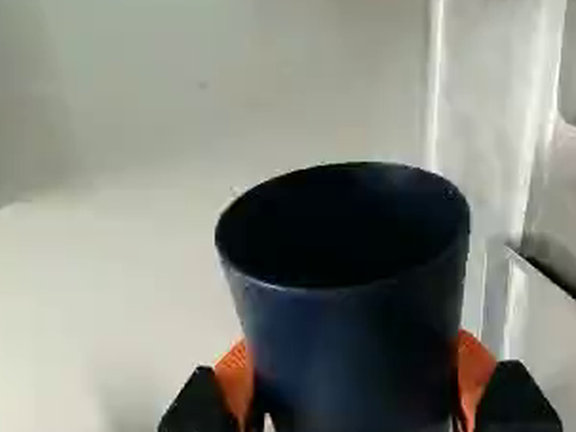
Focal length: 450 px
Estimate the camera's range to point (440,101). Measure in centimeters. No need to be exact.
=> 42 cm
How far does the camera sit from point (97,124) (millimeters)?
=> 454 mm
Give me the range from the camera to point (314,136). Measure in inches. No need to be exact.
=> 18 in
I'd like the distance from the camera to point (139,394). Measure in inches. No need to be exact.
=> 22 in
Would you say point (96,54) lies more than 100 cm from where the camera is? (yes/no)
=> no
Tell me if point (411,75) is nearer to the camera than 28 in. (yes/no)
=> yes
